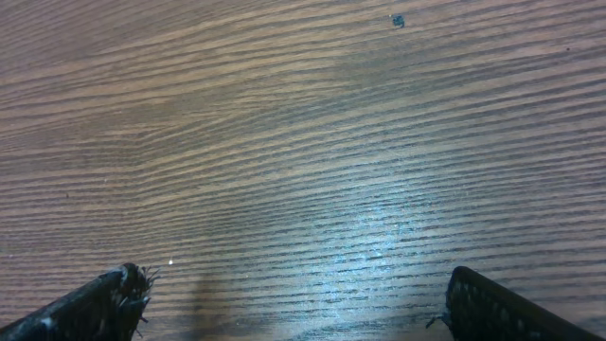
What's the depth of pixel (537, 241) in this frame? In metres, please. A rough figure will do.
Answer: ~0.10 metres
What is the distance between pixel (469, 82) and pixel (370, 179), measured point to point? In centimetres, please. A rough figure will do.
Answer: ~6 centimetres
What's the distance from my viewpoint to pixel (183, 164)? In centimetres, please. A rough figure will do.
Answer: ~15 centimetres
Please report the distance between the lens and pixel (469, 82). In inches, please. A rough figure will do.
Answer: ~5 inches
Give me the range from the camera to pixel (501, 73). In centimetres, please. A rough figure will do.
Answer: ~12 centimetres
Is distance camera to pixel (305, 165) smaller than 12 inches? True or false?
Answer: true
